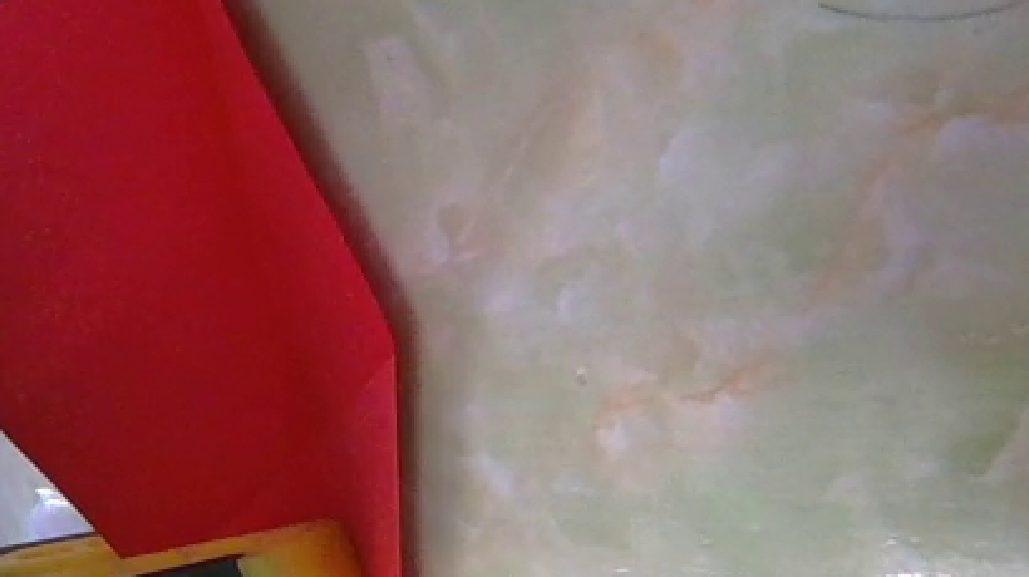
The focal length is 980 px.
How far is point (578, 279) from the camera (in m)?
0.137
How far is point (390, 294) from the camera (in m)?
0.171
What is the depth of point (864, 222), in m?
0.104
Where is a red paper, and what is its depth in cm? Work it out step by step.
Position in the image: (69, 189)
Edge pixels: (3, 428), (352, 256)
Span in the image = √((352 − 3)² + (428 − 256)²) = 389 px
True span ≈ 6.9 cm
Depth = focal length × true span / span in the image = 980 × 6.9 / 389 = 17.4 cm
